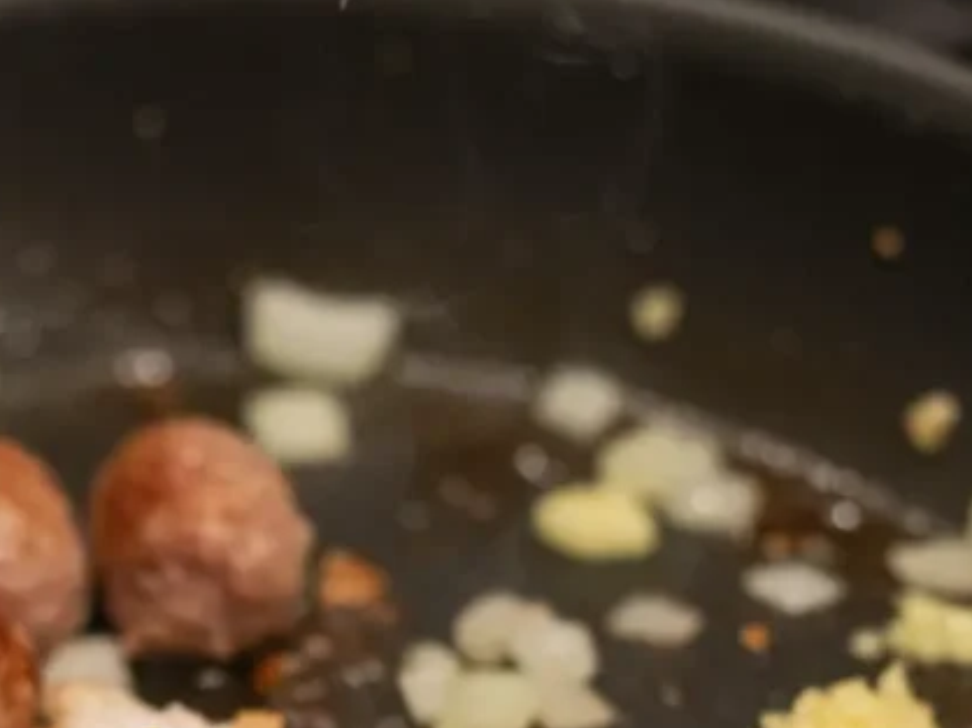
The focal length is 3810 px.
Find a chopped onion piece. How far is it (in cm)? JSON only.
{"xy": [317, 331], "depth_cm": 58.1}
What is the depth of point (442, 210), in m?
0.582
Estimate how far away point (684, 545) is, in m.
0.549
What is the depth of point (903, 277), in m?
0.557
